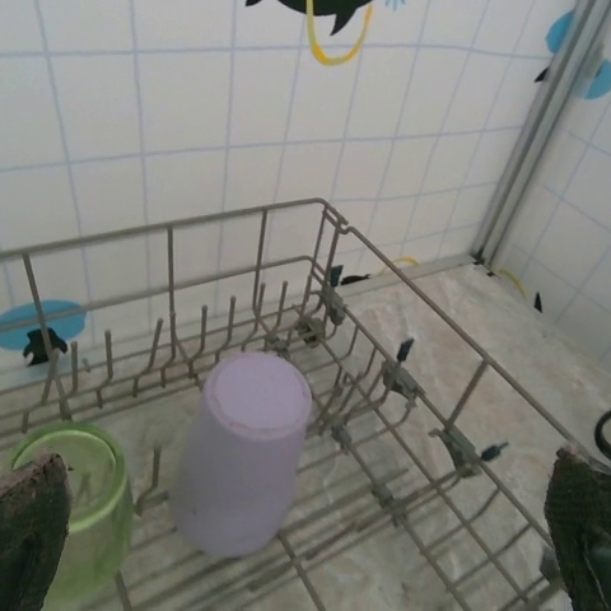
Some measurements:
To swap the places of the translucent green cup at column 96, row 547 and the smooth lilac cup at column 232, row 493, which way in the image must the translucent green cup at column 96, row 547 move, right or left?
right
Suppose the frame were flipped horizontally; would the translucent green cup at column 96, row 547 then be rightward of the smooth lilac cup at column 232, row 493?
yes
